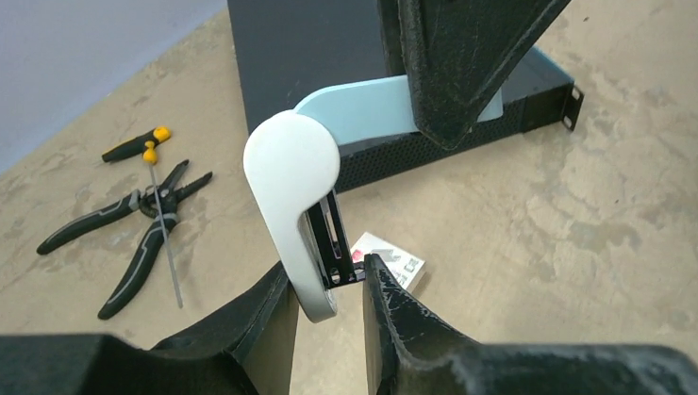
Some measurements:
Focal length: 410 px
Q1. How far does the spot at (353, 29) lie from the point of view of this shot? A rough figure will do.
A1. 47 cm

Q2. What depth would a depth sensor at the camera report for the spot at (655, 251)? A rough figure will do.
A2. 28 cm

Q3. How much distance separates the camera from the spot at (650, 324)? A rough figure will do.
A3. 25 cm

